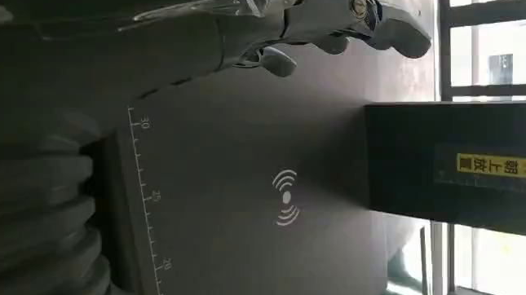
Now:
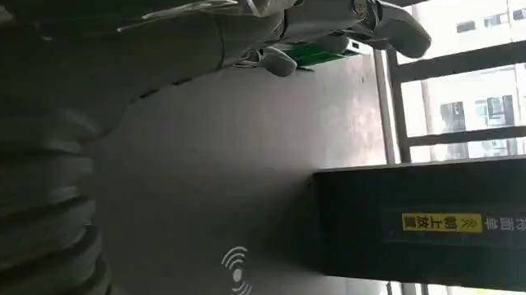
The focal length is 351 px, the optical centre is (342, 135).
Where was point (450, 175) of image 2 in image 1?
[517, 116]
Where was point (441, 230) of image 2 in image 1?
[499, 174]
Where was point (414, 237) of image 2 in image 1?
[468, 179]
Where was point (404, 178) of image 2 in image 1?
[463, 117]
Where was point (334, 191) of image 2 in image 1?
[385, 125]
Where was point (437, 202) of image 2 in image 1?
[499, 145]
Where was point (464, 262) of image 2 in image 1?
[521, 210]
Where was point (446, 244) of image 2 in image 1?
[503, 190]
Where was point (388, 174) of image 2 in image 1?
[445, 111]
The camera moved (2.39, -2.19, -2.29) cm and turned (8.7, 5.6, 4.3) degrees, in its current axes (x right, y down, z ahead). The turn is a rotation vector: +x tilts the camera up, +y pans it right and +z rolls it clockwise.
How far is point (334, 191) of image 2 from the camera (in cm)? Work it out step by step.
Match in image 1: (385, 125)
Lens distortion: small
Corrected for the turn = (385, 125) rotated by (-8.7, -5.6, -4.3) degrees = (352, 176)
Parallax in x = 352 − 334 = 18 px
Pixels from centre = 352 − 342 = 10 px
Depth = (focal length × move right − pixels from centre × move ahead) ÷ parallax = (351 × 2.39 − 10 × (-2.29)) ÷ 18 = (838.89 − (-22.9)) ÷ 18 = 861.79 ÷ 18 = 47.9 cm
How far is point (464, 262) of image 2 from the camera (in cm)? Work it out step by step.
Match in image 1: (521, 210)
Lens distortion: small
Corrected for the turn = (521, 210) rotated by (-8.7, -5.6, -4.3) degrees = (493, 251)
Parallax in x = 493 − 464 = 29 px
Pixels from centre = 493 − 342 = 151 px
Depth = (focal length × move right − pixels from centre × move ahead) ÷ parallax = (351 × 2.39 − 151 × (-2.29)) ÷ 29 = (838.89 − (-345.79)) ÷ 29 = 1184.68 ÷ 29 = 40.9 cm
